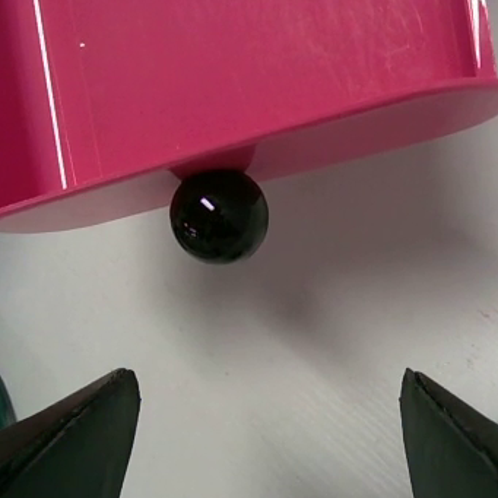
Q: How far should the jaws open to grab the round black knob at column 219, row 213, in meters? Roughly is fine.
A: Roughly 0.03 m
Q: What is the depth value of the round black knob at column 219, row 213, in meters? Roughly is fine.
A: Roughly 0.17 m
